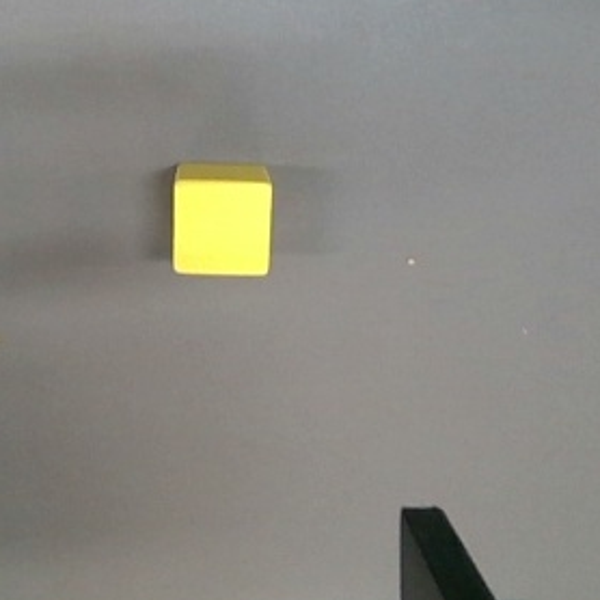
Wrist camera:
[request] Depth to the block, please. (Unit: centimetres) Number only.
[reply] 42.4
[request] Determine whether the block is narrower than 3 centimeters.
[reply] No.
